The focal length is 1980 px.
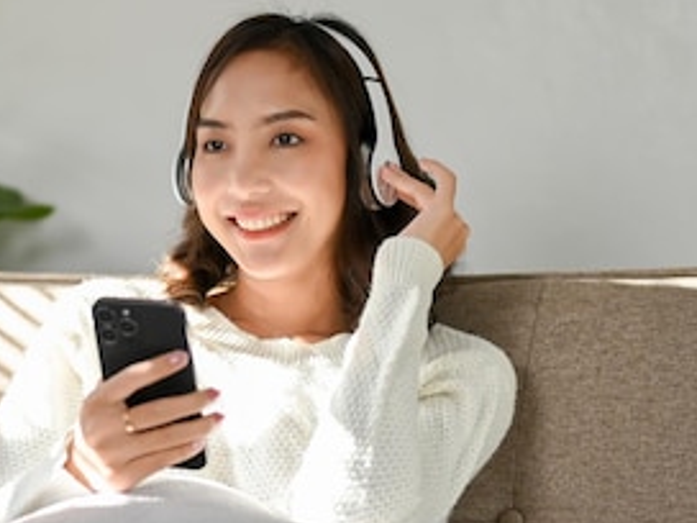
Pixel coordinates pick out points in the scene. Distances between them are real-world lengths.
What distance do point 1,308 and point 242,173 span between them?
0.38m

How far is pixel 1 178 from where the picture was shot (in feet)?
11.7

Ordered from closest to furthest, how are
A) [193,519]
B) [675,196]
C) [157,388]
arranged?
1. [193,519]
2. [157,388]
3. [675,196]

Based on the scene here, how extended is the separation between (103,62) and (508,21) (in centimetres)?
74

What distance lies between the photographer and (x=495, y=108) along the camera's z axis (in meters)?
3.24

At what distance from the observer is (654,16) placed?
316 centimetres

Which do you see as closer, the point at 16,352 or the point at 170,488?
the point at 170,488

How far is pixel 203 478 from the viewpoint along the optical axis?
6.09 ft

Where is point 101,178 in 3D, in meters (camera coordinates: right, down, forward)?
(-0.44, -0.15, 3.50)

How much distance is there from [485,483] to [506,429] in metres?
0.06

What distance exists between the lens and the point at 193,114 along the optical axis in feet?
6.90

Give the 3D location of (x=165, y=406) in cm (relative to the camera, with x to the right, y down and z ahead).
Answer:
(-17, 13, 181)

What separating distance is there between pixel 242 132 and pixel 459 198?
126 cm

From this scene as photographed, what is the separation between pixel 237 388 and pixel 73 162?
1590 mm

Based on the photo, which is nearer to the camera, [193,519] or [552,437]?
[193,519]

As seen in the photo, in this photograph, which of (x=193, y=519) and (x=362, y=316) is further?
(x=362, y=316)

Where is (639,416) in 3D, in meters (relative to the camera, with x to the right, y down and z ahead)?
(0.28, 0.15, 1.93)

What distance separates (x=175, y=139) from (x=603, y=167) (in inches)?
29.7

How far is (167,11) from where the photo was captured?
11.3ft

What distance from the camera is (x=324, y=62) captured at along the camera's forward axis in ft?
6.79

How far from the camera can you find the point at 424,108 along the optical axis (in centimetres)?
326

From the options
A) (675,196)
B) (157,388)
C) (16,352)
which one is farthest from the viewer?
(675,196)

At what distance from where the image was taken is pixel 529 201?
10.6 ft
